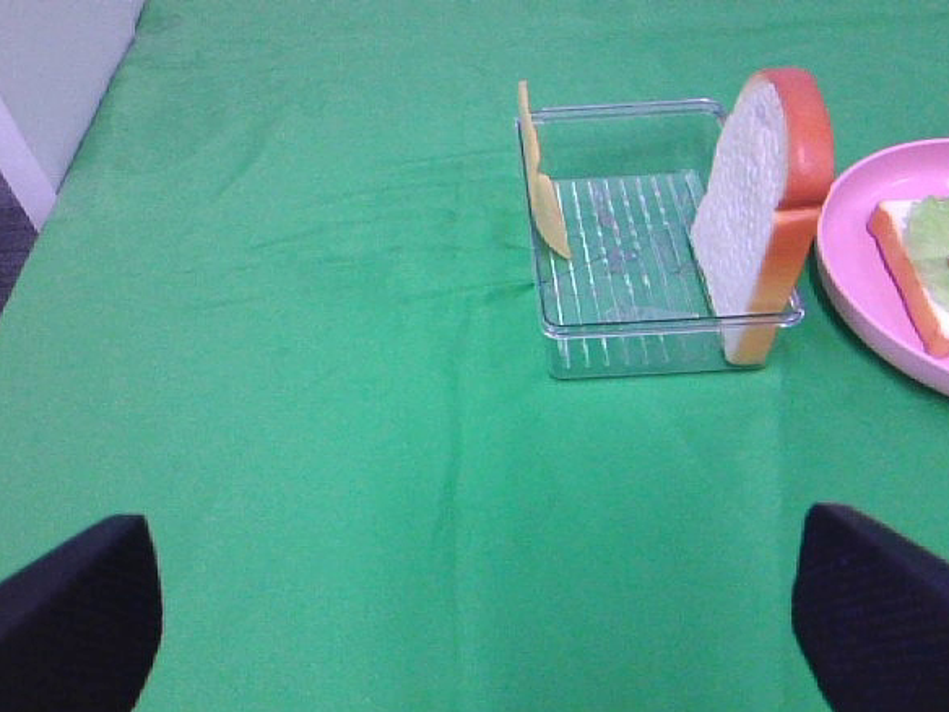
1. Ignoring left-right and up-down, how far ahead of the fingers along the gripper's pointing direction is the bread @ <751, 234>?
28.9 cm ahead.
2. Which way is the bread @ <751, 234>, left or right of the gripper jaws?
Hmm, right.
